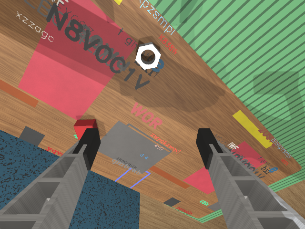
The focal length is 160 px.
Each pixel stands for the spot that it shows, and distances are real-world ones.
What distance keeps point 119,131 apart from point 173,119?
0.289 ft

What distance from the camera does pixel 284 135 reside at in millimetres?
274

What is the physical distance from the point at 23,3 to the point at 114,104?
0.141m

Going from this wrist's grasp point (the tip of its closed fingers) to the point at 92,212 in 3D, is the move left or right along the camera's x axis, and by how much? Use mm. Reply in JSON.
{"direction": "left", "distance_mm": 201}

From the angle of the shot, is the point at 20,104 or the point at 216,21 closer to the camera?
the point at 216,21

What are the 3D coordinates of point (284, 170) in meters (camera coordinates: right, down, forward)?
(0.273, 0.117, 0.328)

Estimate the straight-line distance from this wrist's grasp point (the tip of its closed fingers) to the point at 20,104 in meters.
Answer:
0.222

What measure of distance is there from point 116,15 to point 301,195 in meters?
2.430

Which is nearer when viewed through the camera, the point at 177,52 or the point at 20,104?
the point at 177,52

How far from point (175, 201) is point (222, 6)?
1.264 ft

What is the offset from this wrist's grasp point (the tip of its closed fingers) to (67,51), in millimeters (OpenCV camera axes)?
(-98, -88, 85)

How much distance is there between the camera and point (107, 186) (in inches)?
25.24

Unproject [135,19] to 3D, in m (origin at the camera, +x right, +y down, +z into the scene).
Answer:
(-0.018, -0.102, 0.172)

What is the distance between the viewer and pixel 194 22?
0.175m

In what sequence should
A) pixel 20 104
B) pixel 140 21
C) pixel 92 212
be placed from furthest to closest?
pixel 92 212
pixel 20 104
pixel 140 21

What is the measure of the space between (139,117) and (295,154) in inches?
12.05

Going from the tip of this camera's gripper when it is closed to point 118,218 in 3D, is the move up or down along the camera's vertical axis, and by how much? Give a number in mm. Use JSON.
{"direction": "down", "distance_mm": 373}

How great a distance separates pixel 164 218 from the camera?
188.6 centimetres

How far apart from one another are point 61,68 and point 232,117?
0.252m

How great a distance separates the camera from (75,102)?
225 mm

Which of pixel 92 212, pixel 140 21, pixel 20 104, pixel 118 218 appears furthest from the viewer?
pixel 118 218

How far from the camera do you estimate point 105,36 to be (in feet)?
0.590

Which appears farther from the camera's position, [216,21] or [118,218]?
[118,218]

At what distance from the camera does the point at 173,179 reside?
0.332m

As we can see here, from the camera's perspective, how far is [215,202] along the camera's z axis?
388 millimetres

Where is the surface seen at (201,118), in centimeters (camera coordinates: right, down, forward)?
(7.6, 0.6, 24.7)

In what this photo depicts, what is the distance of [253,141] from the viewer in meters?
0.279
